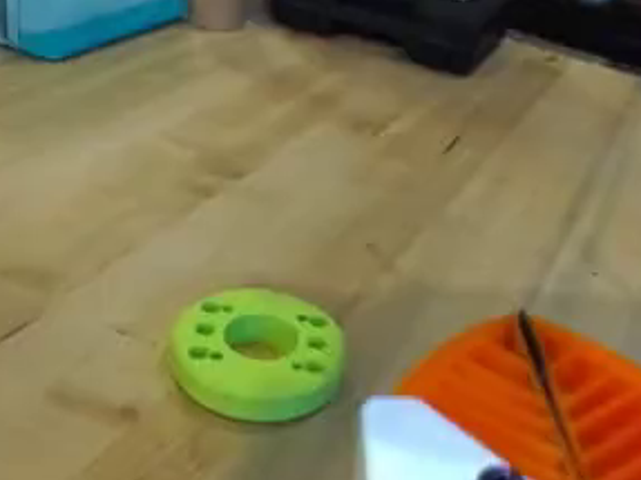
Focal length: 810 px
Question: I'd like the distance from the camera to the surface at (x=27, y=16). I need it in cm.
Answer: Around 72.3 cm.

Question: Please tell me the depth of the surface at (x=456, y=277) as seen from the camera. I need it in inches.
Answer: Around 20.7 in.

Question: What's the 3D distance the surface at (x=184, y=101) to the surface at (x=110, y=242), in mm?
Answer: Around 232 mm.

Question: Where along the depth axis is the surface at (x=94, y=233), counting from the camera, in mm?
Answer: Around 515 mm.

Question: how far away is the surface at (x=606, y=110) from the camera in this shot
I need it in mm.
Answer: Around 819 mm.

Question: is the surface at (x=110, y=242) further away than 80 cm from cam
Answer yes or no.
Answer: No.

